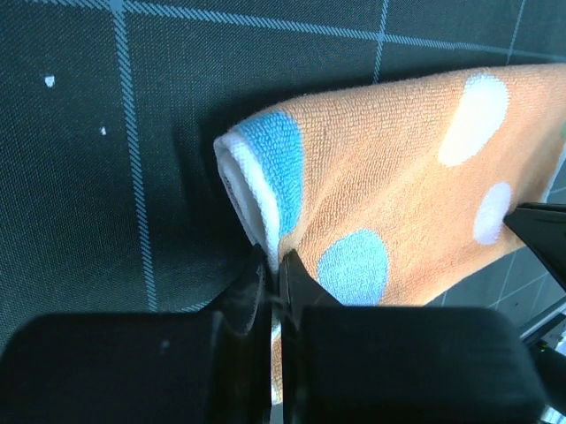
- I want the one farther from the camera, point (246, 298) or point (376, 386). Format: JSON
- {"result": "point (246, 298)"}
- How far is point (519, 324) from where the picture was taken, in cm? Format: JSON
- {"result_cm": 40.2}
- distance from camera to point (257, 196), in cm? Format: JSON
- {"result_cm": 11.6}
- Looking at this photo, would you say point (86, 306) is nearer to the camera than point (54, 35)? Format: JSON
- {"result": false}
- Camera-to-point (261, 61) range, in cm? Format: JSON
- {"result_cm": 12.4}
